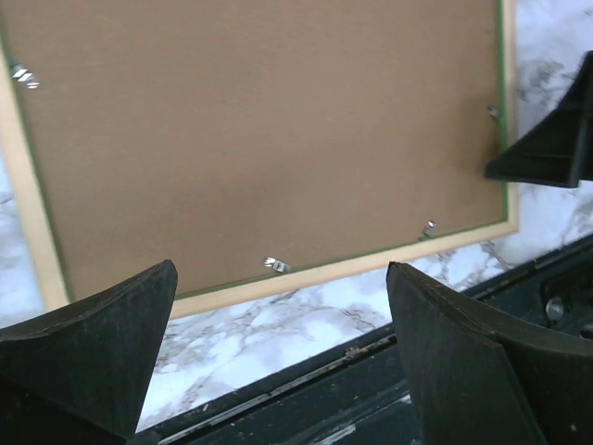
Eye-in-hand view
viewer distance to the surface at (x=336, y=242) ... 33.6cm
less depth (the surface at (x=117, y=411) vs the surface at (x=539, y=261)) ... the surface at (x=117, y=411)
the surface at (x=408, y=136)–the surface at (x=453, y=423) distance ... 29.9cm
